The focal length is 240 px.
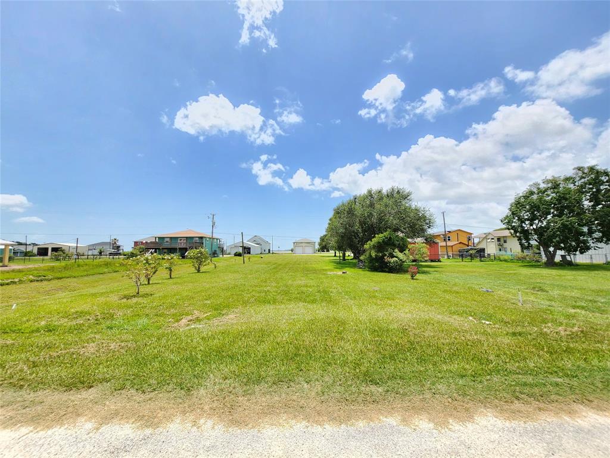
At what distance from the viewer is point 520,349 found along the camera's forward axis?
15.0ft

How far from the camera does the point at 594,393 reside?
3223 millimetres

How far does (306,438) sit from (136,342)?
173 inches

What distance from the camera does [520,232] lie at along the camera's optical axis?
28.3 m

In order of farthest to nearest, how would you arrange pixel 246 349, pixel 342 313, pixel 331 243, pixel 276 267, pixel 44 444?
pixel 331 243 > pixel 276 267 > pixel 342 313 > pixel 246 349 > pixel 44 444

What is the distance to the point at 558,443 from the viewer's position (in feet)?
7.91

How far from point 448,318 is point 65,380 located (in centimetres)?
826

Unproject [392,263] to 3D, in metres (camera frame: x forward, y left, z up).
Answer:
(19.77, -7.28, -2.84)

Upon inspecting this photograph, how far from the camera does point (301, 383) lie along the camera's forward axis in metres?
3.48

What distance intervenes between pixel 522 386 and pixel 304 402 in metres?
3.13

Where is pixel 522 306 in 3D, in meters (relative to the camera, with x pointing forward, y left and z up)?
(7.93, -7.22, -2.58)

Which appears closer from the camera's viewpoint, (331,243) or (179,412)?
(179,412)

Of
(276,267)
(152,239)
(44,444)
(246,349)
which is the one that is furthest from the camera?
(152,239)

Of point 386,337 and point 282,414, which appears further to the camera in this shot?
point 386,337

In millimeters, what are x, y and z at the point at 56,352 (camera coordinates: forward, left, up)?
(4598, 4784, -2372)

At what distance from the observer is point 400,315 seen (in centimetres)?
697

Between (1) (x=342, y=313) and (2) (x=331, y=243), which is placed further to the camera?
(2) (x=331, y=243)

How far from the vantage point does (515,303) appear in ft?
27.6

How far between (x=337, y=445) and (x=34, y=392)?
4265 mm

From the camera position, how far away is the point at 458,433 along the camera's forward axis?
2.54m

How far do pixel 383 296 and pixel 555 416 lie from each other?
7.00 metres

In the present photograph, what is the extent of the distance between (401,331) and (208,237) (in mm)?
60108

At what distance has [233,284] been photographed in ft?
44.1
